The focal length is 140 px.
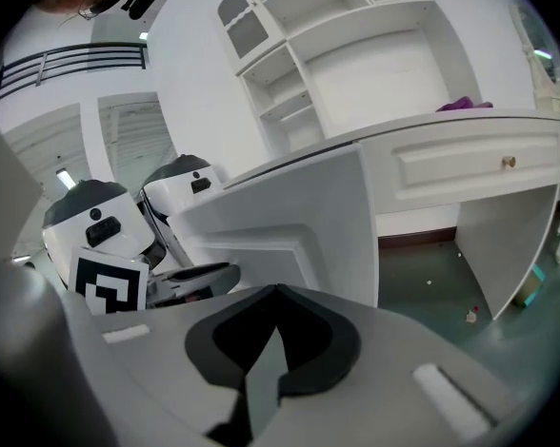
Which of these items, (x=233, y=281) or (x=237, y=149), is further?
(x=237, y=149)

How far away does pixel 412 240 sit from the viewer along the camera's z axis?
0.74 meters

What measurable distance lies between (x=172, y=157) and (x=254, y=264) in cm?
482.8

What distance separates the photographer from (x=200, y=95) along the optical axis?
0.84 meters

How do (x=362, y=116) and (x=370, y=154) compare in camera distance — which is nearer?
(x=370, y=154)

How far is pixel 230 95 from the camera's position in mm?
755

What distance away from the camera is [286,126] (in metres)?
0.75

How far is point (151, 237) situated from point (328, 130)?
97.0cm

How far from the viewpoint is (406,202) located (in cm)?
20.5

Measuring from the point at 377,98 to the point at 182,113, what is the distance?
1.60m

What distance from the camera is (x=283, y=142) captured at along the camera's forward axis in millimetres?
725

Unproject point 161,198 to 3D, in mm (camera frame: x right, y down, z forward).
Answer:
(-737, -148, 739)

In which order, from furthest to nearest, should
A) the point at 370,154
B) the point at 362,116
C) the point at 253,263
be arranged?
the point at 362,116
the point at 370,154
the point at 253,263

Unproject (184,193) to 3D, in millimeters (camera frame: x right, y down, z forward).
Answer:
(-591, -179, 782)

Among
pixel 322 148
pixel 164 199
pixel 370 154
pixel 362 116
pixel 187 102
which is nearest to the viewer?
pixel 370 154

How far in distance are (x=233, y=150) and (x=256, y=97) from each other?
1.612 ft

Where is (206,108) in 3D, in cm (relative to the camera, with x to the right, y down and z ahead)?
(-60.4, -92.0, 88.9)

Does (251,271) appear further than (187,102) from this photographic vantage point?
No

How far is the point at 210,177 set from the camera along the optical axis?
38.19 inches

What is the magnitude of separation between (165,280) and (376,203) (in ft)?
1.12

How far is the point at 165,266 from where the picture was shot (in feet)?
2.00

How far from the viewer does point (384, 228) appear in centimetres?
80.8

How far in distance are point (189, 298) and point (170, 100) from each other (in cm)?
195.7
